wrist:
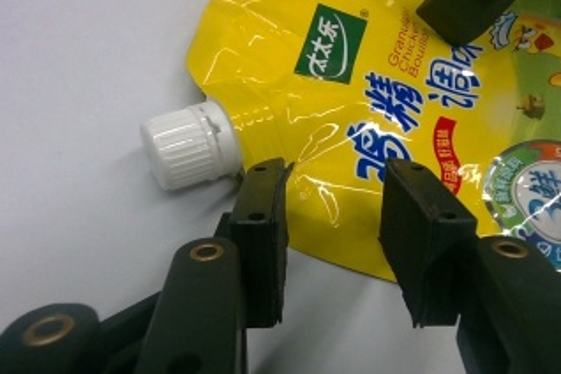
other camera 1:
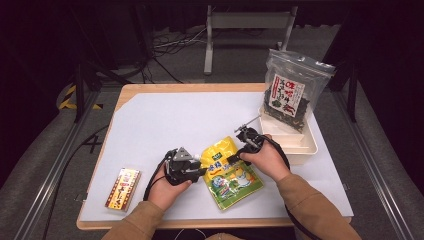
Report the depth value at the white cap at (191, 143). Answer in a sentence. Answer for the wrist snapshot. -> The camera is 10.4 cm from the white cap at (191, 143).
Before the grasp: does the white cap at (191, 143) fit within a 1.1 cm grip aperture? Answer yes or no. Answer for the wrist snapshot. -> no
